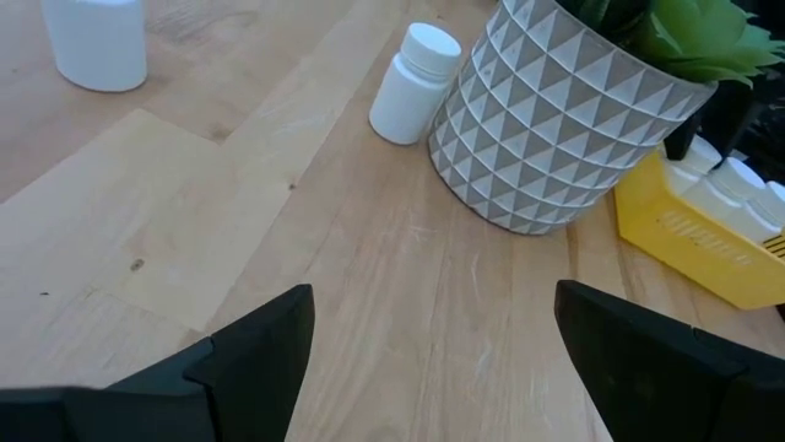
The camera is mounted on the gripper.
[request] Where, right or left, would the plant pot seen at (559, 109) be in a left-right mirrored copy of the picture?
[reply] Left
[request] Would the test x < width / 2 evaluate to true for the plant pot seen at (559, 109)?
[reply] No
